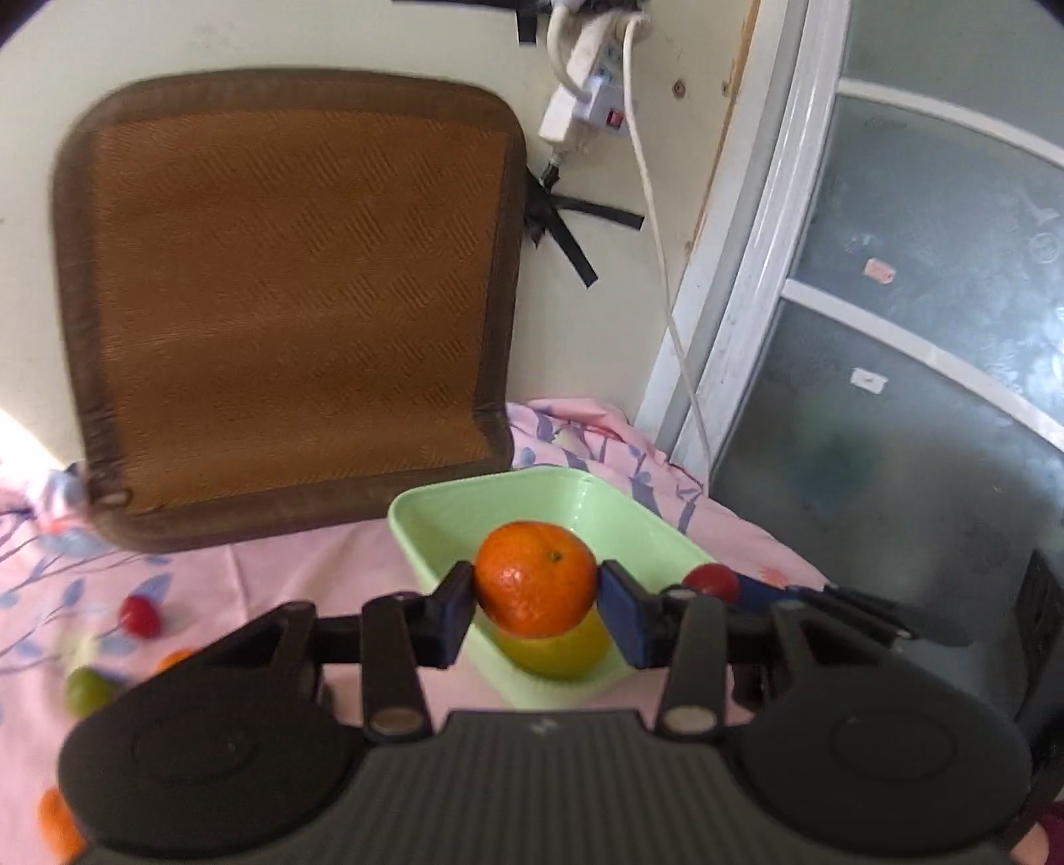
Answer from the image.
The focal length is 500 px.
> Suppose the robot wants the pink floral cloth @ 364,563 to leave its view as fast as possible. Should it rotate the camera right or left?
Right
> If the red cherry tomato @ 138,617 rolls and bumps the round orange @ 533,571, does the round orange @ 533,571 get pushed left or right as the camera sees it?
Right
